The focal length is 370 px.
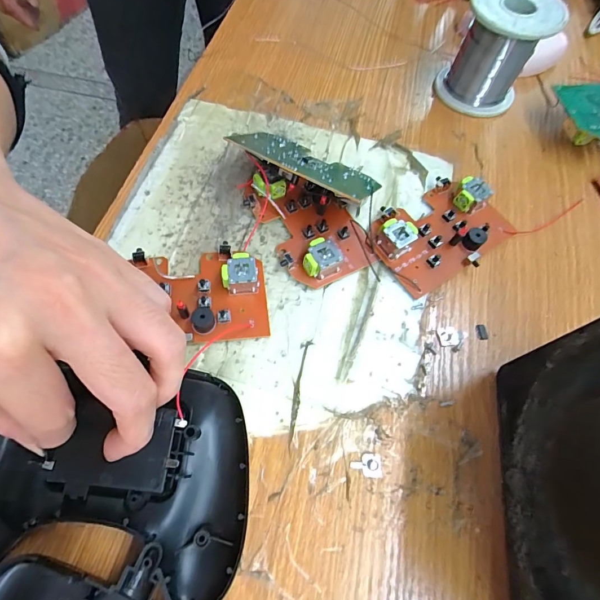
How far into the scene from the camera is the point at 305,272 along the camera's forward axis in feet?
0.71

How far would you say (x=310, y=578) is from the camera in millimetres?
161

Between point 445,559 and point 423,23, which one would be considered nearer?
point 445,559

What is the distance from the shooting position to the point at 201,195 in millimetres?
238

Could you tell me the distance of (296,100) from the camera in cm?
28.6

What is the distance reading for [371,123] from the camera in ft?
0.93

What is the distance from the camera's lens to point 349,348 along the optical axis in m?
0.20

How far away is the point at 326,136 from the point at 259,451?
0.720 feet

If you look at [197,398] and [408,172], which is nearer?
[197,398]

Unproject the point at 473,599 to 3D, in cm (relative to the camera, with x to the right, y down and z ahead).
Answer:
(7.3, 12.7, 16.4)

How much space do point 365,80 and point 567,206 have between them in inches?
7.11

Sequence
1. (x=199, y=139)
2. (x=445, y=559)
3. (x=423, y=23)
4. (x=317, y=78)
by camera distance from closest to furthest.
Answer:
1. (x=445, y=559)
2. (x=199, y=139)
3. (x=317, y=78)
4. (x=423, y=23)

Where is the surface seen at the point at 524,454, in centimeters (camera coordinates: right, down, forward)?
(10.7, 7.4, 18.5)

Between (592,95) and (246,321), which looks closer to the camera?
(246,321)

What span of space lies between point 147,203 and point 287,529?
0.20 m

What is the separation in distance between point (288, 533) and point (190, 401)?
7.4cm

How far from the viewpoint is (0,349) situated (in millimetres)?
99

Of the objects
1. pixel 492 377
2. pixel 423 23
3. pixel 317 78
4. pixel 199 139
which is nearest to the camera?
pixel 492 377

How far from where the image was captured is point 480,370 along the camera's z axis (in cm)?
20.9

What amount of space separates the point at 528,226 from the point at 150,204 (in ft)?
0.81

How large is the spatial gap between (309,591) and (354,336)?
11.6cm

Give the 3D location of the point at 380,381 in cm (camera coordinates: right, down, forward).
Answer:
(4.2, 4.3, 19.8)

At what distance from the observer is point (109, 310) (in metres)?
0.13
